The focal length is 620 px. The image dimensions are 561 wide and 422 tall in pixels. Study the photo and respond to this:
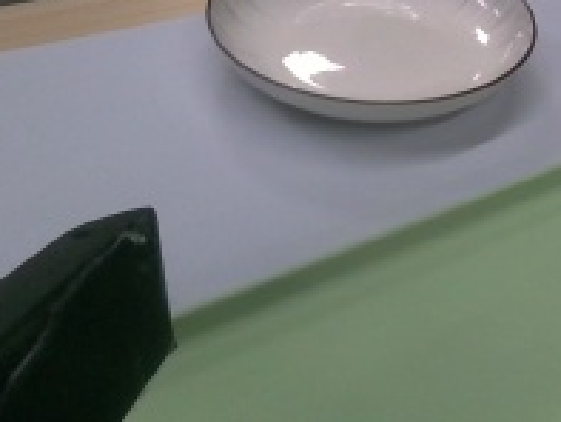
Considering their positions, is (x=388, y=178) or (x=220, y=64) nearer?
(x=388, y=178)

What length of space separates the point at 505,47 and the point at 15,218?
10.19 inches

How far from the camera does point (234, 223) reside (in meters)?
0.27

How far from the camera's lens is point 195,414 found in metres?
0.21

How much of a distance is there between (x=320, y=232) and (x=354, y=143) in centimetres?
6.1

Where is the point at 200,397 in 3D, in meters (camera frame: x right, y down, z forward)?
(-0.025, 0.060, 0.211)

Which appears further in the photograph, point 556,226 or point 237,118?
point 237,118

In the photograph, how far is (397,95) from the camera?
0.32 meters

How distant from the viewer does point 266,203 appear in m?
0.28

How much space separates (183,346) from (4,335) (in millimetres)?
164

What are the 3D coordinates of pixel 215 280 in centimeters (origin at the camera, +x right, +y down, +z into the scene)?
(-2.4, 2.7, 25.1)

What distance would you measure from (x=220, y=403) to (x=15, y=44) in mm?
310

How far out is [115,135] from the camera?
0.32m

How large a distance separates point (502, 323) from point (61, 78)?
10.27 inches

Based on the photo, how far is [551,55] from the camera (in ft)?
1.16

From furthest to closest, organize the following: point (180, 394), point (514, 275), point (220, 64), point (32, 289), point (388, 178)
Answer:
1. point (220, 64)
2. point (388, 178)
3. point (514, 275)
4. point (180, 394)
5. point (32, 289)

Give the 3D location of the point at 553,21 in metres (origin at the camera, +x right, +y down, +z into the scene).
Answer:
(0.181, -0.127, 0.382)

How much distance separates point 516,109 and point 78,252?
289 millimetres

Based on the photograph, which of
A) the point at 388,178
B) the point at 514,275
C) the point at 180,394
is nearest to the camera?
the point at 180,394

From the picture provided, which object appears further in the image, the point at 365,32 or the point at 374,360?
the point at 365,32

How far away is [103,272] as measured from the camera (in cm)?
7.8

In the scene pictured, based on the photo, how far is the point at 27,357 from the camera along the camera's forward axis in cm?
6.6

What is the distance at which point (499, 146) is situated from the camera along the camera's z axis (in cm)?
29.8
